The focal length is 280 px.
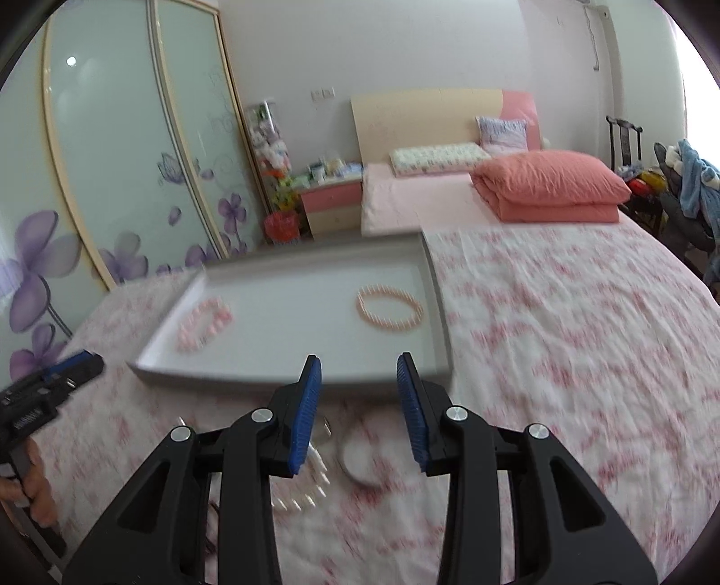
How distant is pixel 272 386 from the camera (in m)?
0.186

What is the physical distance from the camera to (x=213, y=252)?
4.987ft

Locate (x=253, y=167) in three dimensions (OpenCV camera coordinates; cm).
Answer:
(-86.8, -101.8, 199.5)

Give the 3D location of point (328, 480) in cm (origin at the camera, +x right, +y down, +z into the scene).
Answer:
(-2.0, 12.2, 14.9)

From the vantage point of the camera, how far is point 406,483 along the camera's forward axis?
0.458ft

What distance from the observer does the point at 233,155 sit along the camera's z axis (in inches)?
67.44

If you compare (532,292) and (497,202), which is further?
(497,202)

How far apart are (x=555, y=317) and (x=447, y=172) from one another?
157.9cm

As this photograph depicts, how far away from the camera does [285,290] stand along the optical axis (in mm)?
329

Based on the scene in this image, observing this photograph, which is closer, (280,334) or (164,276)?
(280,334)

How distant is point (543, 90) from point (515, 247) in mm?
2388

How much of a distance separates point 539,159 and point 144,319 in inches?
54.78

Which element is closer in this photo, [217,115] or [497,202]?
[497,202]

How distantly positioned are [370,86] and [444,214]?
4.403 ft

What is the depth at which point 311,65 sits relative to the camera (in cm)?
155.1

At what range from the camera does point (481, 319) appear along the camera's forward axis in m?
0.237

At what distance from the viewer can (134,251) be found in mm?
907
